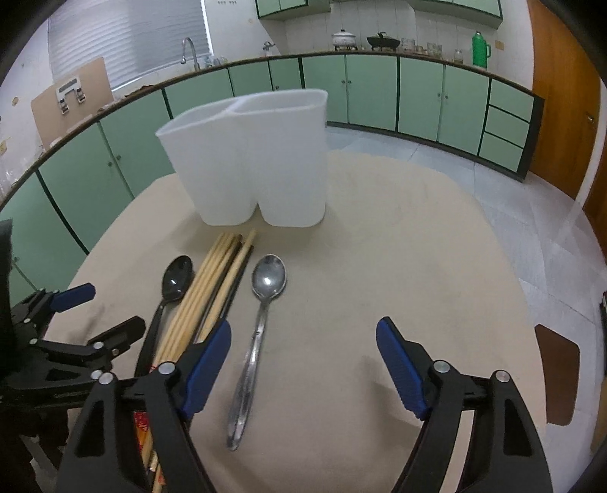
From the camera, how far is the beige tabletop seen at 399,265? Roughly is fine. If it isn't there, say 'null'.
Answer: roughly 187 mm
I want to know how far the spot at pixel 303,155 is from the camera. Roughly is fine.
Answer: roughly 162 mm
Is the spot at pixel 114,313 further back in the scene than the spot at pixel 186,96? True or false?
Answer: false
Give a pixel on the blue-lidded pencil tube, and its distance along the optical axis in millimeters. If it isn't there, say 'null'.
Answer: null
